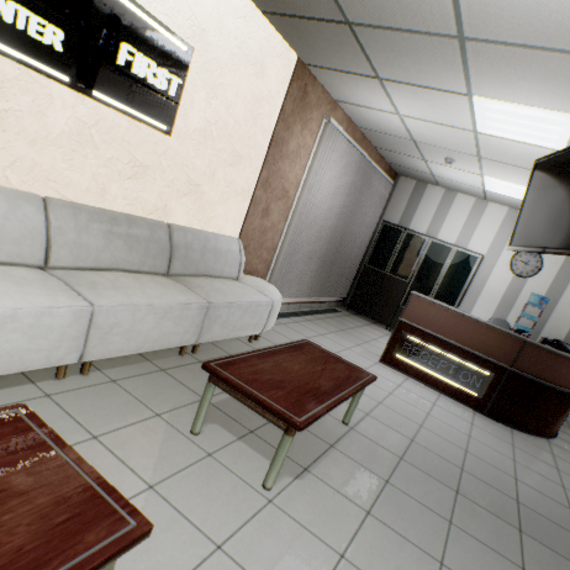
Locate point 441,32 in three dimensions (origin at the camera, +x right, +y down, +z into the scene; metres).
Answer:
(1.21, -1.94, 3.31)

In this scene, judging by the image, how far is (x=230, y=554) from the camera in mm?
1805

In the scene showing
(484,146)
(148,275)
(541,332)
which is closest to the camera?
(148,275)

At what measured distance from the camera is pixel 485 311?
8450 millimetres

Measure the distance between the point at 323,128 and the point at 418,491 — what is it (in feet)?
15.9

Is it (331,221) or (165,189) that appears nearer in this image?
(165,189)

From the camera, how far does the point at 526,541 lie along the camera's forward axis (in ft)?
9.20

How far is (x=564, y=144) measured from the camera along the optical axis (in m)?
4.42

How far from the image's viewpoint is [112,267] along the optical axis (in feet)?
11.2

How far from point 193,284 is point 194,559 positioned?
8.77 feet

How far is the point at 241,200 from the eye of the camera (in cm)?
504

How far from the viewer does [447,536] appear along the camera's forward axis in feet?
8.31

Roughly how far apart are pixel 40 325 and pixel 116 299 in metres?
0.59

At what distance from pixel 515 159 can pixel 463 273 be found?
3.15 meters

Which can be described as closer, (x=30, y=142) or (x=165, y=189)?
(x=30, y=142)

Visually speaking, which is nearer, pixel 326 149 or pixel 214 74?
pixel 214 74

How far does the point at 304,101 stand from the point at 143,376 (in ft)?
13.3

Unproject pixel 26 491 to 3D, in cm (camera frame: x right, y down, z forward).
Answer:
(-81, 65, 117)

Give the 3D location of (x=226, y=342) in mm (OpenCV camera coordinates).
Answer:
(-688, 687, 4573)

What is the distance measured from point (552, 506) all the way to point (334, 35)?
16.0ft

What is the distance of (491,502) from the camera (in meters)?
3.17

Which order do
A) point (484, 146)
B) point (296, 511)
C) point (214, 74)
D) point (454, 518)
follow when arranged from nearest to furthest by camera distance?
1. point (296, 511)
2. point (454, 518)
3. point (214, 74)
4. point (484, 146)

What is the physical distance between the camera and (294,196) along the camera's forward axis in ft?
19.9
